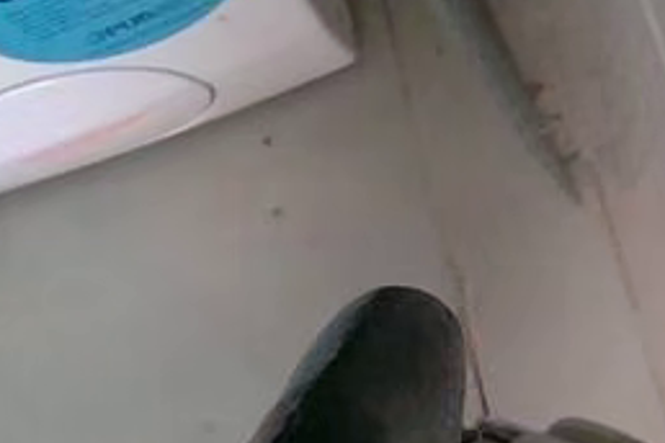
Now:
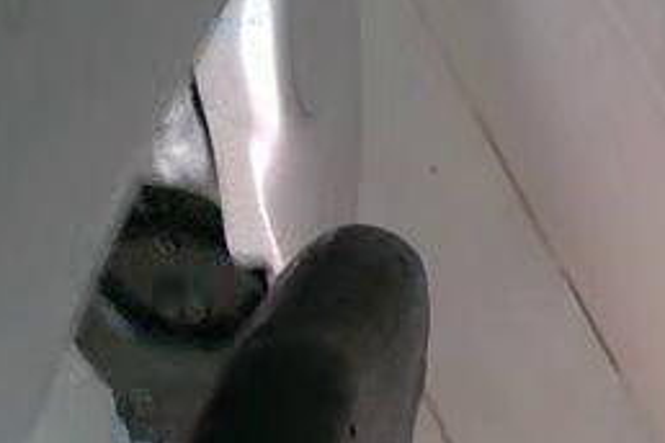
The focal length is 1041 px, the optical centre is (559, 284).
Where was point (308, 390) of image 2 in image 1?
on the gripper
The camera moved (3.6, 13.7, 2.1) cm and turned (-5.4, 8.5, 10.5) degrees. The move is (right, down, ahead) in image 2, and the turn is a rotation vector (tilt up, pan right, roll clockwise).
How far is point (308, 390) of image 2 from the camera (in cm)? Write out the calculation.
Match in image 1: it moves with the camera, so can't triangulate
Depth by eye ≈ 6.7 cm
